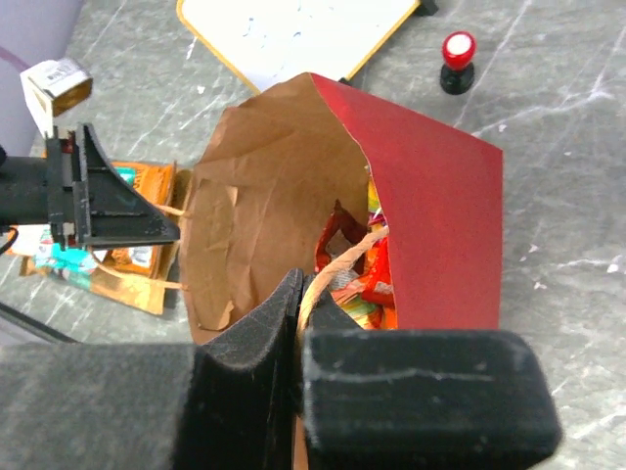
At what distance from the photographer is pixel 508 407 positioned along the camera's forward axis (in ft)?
0.120

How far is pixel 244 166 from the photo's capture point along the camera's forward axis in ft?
1.230

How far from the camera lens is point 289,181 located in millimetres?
405

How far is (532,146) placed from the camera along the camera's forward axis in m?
0.444

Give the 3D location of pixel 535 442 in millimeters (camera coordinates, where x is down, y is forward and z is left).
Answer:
(20, 35, -20)

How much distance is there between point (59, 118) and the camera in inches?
26.90

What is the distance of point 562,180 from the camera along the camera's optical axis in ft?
1.410

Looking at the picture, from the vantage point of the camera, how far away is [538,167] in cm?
43.9

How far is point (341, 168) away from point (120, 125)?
1.401 ft

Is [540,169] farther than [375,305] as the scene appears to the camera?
Yes

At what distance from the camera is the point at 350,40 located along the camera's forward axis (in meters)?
0.485

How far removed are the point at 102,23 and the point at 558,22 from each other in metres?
0.729

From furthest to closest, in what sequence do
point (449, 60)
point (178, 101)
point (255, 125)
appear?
point (178, 101) → point (449, 60) → point (255, 125)

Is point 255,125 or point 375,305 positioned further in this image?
point 375,305

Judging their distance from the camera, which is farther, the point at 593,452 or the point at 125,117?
the point at 125,117

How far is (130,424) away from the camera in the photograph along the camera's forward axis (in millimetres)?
33

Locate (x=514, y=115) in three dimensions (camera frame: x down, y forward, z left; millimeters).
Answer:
(-140, 456, -233)

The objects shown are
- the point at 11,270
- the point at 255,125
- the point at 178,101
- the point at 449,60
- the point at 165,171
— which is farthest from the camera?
the point at 11,270

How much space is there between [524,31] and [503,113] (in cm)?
10.7

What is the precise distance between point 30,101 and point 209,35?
22.1 centimetres

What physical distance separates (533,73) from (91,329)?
71.3 centimetres

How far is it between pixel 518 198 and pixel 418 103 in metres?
0.171

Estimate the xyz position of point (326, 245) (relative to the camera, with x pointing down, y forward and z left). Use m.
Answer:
(0.014, 0.420, -0.006)
